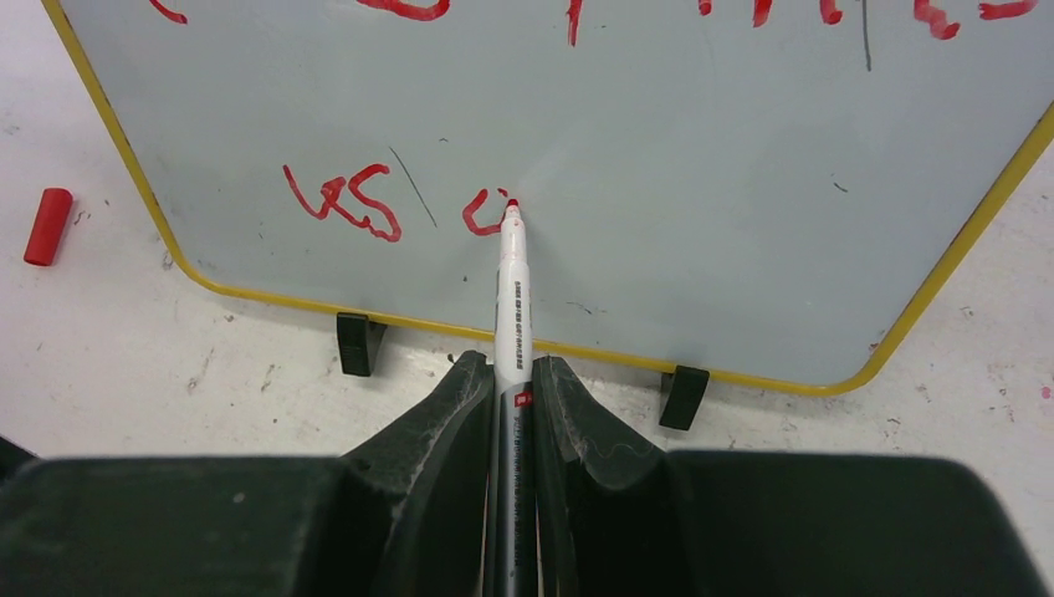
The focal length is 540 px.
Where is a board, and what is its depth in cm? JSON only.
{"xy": [748, 152], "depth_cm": 15.8}
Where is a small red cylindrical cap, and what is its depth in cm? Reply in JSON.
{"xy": [56, 202], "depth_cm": 28.9}
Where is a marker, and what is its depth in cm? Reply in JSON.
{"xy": [510, 571], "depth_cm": 9.7}
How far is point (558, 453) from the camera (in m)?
0.079
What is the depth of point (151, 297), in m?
0.276
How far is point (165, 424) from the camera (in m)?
0.254
